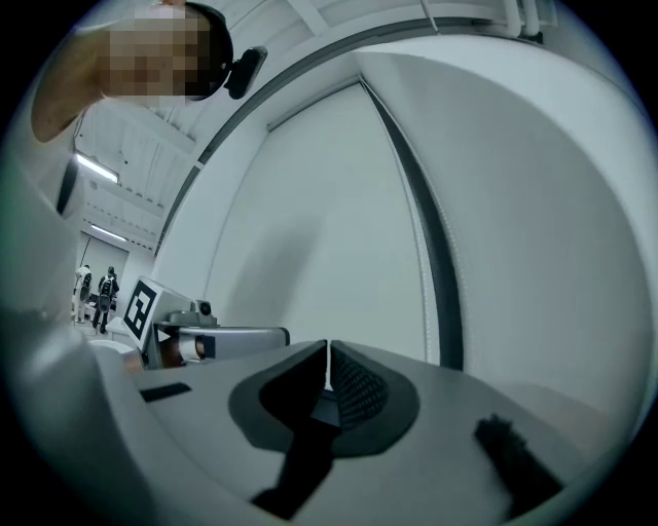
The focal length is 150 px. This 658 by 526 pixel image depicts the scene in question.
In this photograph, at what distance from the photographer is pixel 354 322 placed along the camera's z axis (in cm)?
23.5

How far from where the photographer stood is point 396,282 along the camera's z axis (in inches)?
8.86

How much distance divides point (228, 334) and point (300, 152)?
63.5 centimetres

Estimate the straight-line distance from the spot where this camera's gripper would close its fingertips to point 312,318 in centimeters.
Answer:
17.3

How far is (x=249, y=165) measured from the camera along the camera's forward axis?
0.769 meters

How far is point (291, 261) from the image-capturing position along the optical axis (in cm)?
34.0

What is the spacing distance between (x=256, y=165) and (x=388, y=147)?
709 mm

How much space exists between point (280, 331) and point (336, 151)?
49.0 centimetres

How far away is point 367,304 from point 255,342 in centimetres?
16.8

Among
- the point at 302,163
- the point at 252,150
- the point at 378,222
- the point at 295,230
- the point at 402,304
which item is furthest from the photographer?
the point at 252,150

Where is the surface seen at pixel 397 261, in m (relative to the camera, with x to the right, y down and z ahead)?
(0.104, -0.006, 0.233)

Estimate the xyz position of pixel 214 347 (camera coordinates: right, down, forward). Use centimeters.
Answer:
(-10.2, 7.2, 10.8)

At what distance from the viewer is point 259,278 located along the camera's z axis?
377mm

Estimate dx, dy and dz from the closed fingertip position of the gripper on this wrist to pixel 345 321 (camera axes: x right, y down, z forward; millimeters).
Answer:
(31, 38, 135)

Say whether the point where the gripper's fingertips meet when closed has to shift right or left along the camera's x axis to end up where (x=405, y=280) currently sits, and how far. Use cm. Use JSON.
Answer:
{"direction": "right", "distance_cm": 11.9}

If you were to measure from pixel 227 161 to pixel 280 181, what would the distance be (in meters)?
0.461

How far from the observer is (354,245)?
0.279 m

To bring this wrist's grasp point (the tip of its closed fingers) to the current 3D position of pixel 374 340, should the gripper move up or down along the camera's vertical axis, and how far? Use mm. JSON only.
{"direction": "down", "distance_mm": 59}

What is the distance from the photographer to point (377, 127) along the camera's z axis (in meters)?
0.367

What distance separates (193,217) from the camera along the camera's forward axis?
1.630 feet

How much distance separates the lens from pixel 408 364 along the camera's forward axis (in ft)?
0.220

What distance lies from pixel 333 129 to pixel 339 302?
60.7cm

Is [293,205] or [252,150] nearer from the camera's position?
[293,205]

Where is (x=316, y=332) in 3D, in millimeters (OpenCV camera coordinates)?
(-26, 118, 259)

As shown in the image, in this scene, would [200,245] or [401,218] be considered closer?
[401,218]

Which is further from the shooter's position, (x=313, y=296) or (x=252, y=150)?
(x=252, y=150)

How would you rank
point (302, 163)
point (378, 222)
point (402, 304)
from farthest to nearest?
point (302, 163) > point (378, 222) > point (402, 304)
